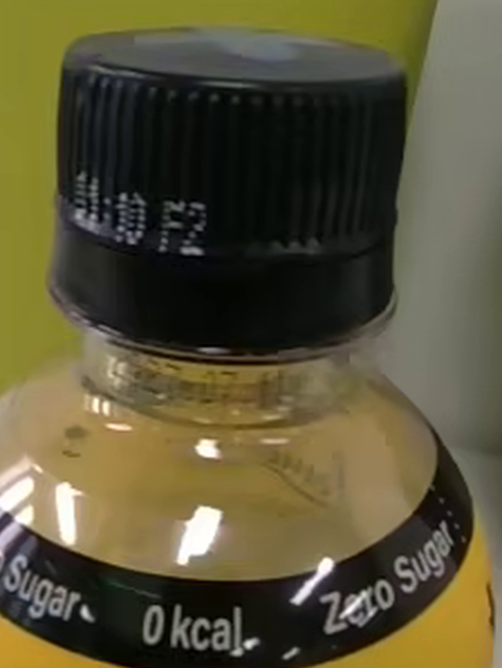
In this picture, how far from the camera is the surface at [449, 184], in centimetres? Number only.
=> 36.4
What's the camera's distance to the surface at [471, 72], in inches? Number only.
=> 13.5
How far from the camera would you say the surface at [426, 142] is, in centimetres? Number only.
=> 35.9
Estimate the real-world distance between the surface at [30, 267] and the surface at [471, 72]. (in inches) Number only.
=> 8.3
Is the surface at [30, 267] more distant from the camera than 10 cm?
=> Yes
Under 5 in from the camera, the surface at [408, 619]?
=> Yes
